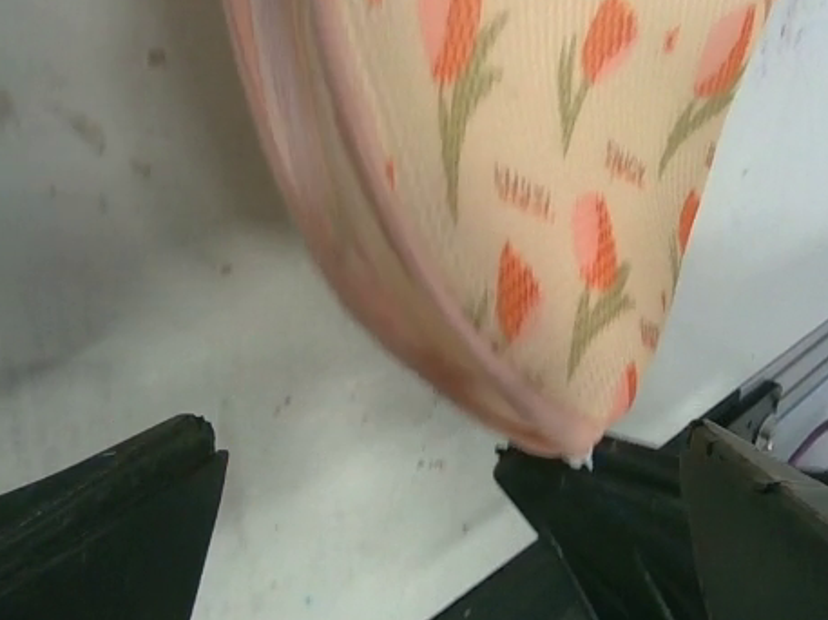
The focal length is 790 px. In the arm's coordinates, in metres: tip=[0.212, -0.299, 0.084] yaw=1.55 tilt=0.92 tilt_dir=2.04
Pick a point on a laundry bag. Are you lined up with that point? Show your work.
Laundry bag: at (495, 46)
Spot straight below the gripper: (224, 316)
Gap right in the picture ≈ 0.040 m
Gap up in the picture ≈ 0.064 m
Picture right, in the arm's axes = (cos(yaw), sin(yaw)) = (cos(1.55), sin(1.55)) = (0.021, 1.000)
Picture up, in the arm's axes = (-sin(yaw), cos(yaw)) = (-1.000, 0.021)
Move = gap right × picture right + gap up × picture up = 0.040 × (0.021, 1.000) + 0.064 × (-1.000, 0.021) = (-0.063, 0.041) m
Target = tip + move = (0.212, -0.299) + (-0.063, 0.041) = (0.149, -0.258) m
Distance to move = √((-0.063)² + 0.041²) = 0.075 m
Lined up (within 0.02 m)? 0.075 ≥ 0.02, so no
